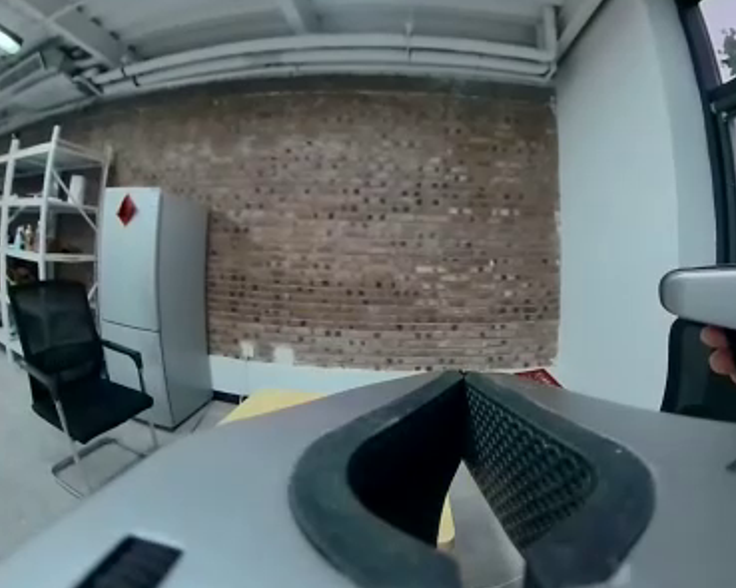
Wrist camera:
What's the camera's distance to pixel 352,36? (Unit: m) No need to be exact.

That's 1.42 meters.

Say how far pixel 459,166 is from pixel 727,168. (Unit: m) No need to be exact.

Roughly 1.55 meters in a straight line.

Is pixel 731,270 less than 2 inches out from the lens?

Nope

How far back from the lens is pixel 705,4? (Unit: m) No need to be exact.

The camera is 0.37 meters from pixel 705,4.

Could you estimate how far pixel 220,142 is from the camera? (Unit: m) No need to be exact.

Looks like 2.09 meters.

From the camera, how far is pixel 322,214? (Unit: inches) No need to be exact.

I'd say 80 inches.

